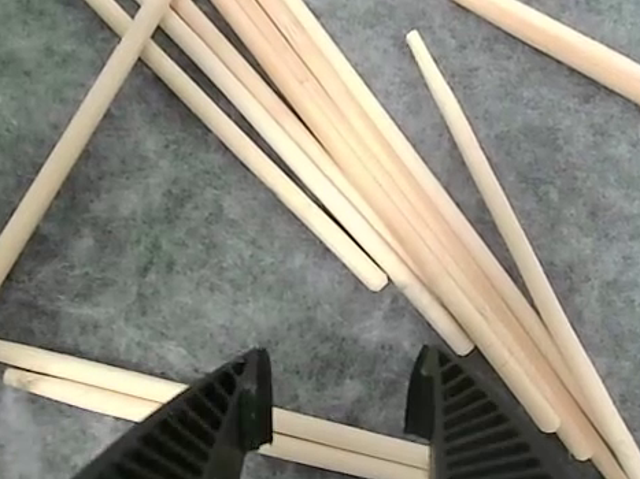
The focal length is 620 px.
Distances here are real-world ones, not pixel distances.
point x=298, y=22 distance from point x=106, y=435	123 mm
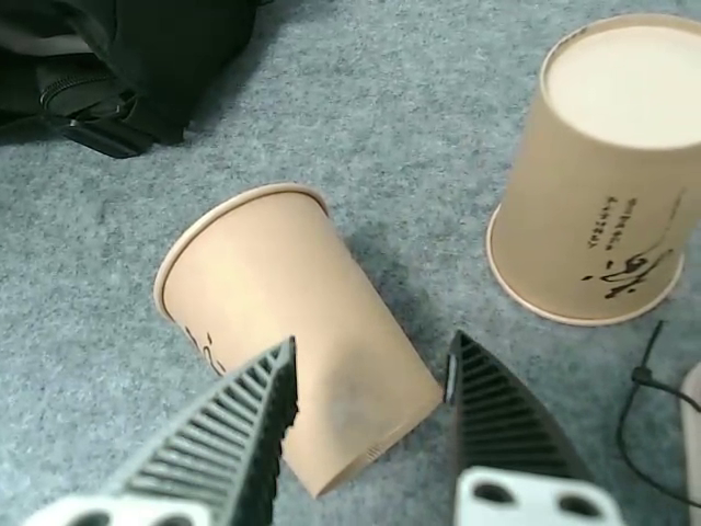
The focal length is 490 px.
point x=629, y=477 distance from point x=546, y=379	41 mm
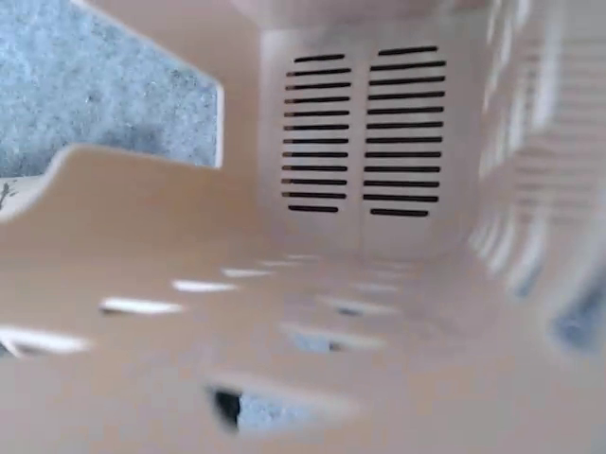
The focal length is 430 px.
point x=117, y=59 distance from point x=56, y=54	38 mm
